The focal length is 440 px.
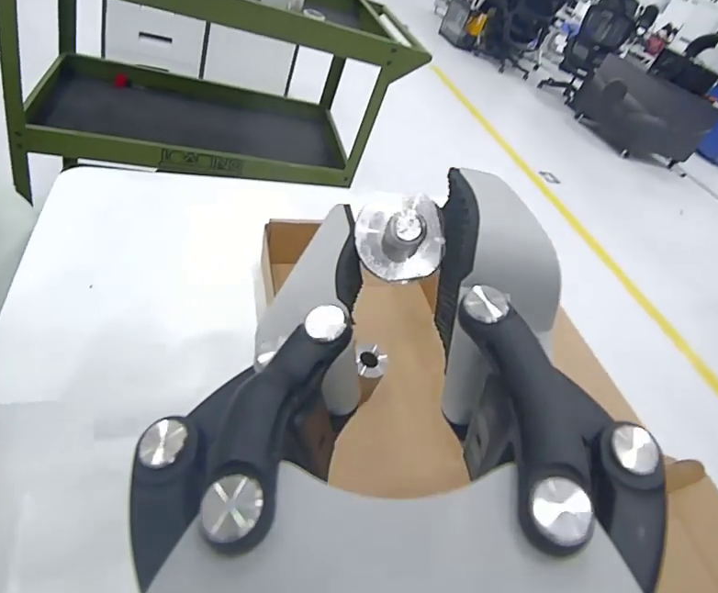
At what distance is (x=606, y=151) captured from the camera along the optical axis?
3281mm

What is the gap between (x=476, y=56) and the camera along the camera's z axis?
4.102m

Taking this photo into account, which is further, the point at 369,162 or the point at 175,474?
the point at 369,162

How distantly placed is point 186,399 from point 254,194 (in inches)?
12.29

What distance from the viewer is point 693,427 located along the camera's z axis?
1417mm

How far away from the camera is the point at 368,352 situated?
44.6 cm

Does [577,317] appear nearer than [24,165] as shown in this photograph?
No

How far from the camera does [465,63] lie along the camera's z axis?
373.6 centimetres

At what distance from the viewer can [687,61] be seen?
2.871 meters

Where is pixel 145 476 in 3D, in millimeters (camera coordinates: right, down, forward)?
(-32, 27, 76)

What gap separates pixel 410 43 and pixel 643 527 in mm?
953

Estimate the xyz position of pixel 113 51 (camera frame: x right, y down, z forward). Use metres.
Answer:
(-0.950, -0.920, 1.626)

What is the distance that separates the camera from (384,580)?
6.0cm

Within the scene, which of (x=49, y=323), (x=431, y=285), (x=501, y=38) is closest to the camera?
(x=49, y=323)

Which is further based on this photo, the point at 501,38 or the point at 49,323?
the point at 501,38

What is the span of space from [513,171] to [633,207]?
3.029 feet

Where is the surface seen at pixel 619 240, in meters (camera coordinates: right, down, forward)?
(1.372, -0.272, 2.180)

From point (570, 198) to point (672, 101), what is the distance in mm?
1729

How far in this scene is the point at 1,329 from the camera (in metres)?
0.431

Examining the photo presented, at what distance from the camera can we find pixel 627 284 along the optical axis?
75.21 inches

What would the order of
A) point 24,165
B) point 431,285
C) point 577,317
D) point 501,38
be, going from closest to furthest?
point 431,285 → point 24,165 → point 577,317 → point 501,38

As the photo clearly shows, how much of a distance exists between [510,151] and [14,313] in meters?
2.593

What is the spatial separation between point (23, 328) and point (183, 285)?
0.457ft
